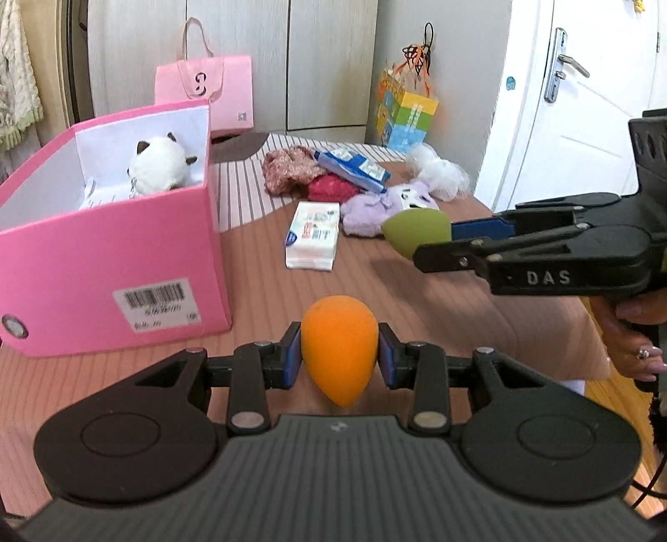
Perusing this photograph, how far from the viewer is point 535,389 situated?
2.53 inches

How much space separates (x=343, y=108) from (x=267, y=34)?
0.43 metres

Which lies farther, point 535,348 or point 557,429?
point 535,348

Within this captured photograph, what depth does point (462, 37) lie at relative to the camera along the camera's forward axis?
2.054 ft

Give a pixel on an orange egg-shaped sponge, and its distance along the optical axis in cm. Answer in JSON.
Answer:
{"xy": [339, 345], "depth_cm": 12.3}

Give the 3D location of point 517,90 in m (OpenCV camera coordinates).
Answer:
(0.433, -0.401, 0.577)

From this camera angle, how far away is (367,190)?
1.091 ft

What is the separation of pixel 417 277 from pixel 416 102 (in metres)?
0.67

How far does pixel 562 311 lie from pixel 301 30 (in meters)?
1.11

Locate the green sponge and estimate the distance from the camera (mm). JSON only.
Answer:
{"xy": [416, 234], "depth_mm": 203}

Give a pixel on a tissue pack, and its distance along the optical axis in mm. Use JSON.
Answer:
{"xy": [312, 234], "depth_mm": 270}

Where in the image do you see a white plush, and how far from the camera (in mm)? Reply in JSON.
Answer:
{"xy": [161, 164], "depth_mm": 295}

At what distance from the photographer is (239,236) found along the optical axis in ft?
0.97

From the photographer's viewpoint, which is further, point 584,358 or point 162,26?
point 162,26

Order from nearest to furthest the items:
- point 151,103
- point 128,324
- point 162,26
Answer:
point 128,324, point 162,26, point 151,103

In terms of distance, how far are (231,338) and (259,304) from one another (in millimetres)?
37

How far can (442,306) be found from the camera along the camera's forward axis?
242 mm

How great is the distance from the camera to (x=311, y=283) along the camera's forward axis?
0.25 meters

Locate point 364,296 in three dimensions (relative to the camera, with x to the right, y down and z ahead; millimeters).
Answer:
(22, 31, 245)

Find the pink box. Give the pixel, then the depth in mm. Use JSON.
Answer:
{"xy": [124, 251], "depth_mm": 135}

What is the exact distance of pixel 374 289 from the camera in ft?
0.83

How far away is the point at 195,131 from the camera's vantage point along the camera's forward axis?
351mm
